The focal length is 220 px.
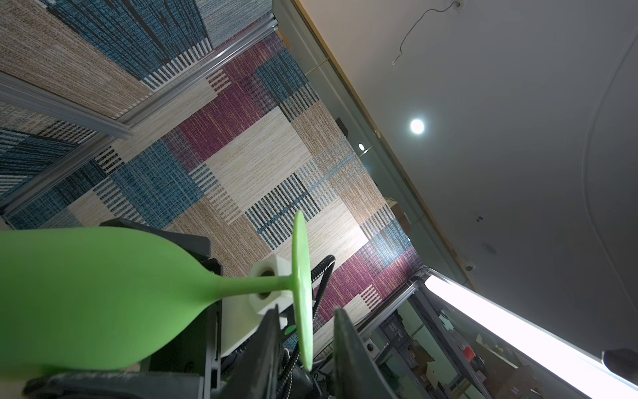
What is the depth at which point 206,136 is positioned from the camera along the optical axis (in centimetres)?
73.1

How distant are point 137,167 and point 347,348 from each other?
843 millimetres

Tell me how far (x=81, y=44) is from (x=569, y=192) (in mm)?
2245

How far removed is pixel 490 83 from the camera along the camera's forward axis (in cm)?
136.0

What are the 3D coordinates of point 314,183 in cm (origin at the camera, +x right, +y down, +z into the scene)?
(2.7, -3.1, 78.8)

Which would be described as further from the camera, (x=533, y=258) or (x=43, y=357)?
(x=533, y=258)

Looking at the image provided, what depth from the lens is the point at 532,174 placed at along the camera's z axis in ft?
4.822

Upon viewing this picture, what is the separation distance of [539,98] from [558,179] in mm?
515

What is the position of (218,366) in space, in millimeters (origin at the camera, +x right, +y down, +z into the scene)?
(-68, 126, 174)

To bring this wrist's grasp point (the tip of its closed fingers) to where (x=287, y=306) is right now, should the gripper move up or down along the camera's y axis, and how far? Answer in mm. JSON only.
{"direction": "down", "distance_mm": 29}

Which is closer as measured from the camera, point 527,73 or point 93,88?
point 93,88

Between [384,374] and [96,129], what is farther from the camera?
[384,374]

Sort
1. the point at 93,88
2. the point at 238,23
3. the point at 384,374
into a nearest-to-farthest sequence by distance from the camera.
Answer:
1. the point at 93,88
2. the point at 238,23
3. the point at 384,374

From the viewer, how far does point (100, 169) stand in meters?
0.689

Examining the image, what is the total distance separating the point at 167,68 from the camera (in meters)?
0.623

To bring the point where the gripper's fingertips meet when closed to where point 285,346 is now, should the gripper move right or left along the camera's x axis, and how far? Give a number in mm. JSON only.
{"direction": "left", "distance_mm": 38}

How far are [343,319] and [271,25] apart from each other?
863 mm

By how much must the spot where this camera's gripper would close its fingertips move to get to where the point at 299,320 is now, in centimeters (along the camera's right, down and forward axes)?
(-0.2, 0.5, 1.0)

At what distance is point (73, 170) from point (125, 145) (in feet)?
0.523

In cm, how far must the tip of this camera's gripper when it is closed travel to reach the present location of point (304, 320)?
1.4

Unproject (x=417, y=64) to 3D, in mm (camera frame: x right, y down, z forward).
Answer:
(845, -913, 1696)

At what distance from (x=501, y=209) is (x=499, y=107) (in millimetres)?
861

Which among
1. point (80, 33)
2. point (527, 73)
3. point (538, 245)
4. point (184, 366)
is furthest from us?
point (538, 245)

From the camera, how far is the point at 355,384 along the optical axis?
6.4 centimetres

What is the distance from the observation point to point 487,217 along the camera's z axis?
79.28 inches

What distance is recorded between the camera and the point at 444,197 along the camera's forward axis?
232.8 centimetres

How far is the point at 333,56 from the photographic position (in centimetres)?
251.8
